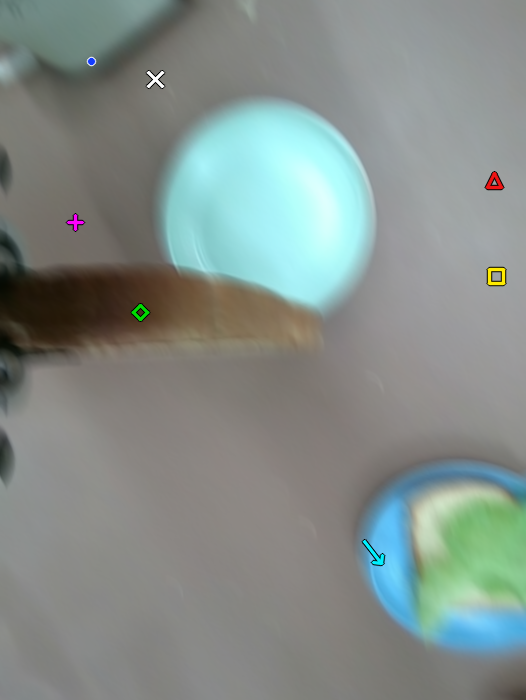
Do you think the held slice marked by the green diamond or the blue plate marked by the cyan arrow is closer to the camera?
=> held slice
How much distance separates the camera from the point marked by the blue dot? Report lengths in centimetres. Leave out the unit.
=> 47.6
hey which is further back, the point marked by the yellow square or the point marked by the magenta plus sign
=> point marked by the magenta plus sign
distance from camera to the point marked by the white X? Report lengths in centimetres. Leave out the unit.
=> 49.3
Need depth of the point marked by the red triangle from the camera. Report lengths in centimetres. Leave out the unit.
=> 44.9
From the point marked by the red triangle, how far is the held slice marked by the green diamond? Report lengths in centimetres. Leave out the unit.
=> 43.7
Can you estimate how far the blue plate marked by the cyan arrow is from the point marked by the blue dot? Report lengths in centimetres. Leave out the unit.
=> 57.4
